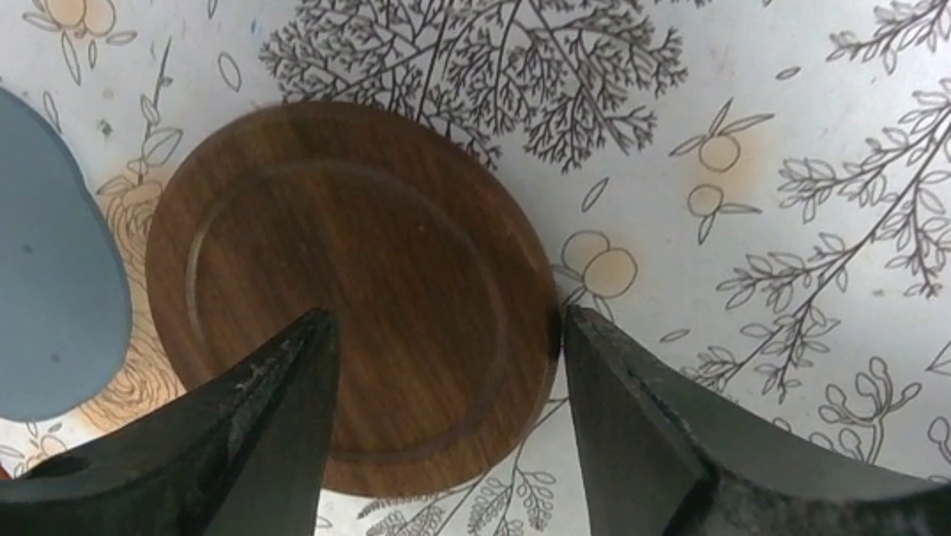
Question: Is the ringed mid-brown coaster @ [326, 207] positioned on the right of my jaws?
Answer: No.

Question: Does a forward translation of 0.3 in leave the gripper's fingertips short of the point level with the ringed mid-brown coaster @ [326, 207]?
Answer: Yes.

